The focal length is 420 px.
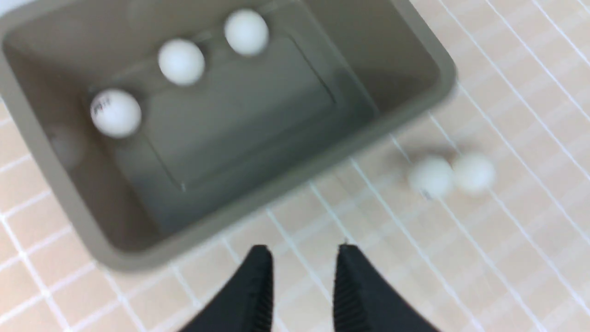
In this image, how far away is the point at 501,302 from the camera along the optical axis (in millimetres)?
372

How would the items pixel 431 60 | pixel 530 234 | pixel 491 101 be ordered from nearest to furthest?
pixel 431 60 < pixel 530 234 < pixel 491 101

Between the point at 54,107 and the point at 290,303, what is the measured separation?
240 millimetres

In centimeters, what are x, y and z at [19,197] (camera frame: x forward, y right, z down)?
(35.2, -23.4, 2.2)

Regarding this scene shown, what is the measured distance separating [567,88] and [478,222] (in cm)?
18.0

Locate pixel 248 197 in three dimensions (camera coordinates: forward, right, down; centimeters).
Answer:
(28.0, -3.2, 1.7)

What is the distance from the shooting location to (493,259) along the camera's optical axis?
380 millimetres

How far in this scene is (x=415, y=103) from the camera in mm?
309

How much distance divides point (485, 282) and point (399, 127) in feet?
0.579

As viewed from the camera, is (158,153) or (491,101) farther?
(491,101)

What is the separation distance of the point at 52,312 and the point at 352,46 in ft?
1.121

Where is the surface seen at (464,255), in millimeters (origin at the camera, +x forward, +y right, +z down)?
(378, 152, 76)

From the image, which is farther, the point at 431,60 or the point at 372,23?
the point at 372,23

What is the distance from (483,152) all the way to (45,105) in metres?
0.374

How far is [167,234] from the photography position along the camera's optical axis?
35.1 cm

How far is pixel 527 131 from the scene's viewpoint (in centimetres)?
41.5

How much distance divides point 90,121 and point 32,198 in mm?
80

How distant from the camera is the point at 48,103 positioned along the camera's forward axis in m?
0.303

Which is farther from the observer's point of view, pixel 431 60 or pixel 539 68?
pixel 539 68

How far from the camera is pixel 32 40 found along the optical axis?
0.293 m

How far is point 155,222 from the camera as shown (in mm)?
352

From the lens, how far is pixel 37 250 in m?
0.342

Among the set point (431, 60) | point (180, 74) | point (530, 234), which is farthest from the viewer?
point (530, 234)
